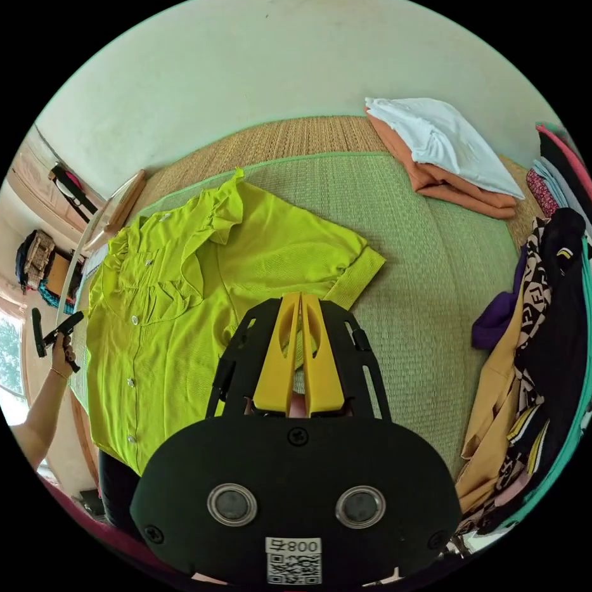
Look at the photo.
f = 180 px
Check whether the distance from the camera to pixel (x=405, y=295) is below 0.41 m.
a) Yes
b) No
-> a) Yes
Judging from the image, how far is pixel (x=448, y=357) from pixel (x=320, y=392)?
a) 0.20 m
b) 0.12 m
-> a) 0.20 m
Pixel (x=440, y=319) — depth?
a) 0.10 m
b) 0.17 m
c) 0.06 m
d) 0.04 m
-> b) 0.17 m
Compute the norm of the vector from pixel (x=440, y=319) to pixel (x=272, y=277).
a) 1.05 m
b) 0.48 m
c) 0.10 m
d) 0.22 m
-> d) 0.22 m
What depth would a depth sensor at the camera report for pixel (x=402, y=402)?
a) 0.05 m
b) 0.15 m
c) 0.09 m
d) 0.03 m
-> b) 0.15 m
